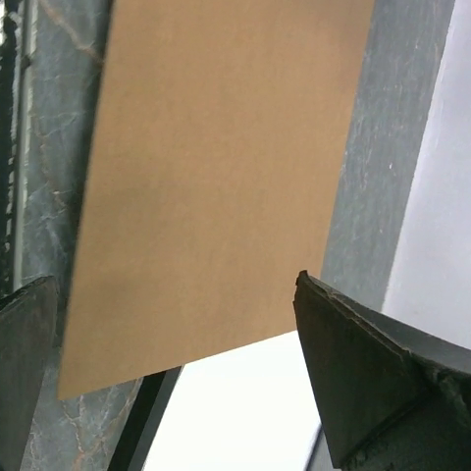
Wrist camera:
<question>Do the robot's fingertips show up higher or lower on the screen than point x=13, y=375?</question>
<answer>Higher.</answer>
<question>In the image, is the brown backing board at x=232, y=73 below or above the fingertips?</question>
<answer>Above.</answer>
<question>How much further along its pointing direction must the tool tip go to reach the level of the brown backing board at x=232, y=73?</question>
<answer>155 millimeters.</answer>
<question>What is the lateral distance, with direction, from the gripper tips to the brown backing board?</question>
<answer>33 millimeters right.</answer>
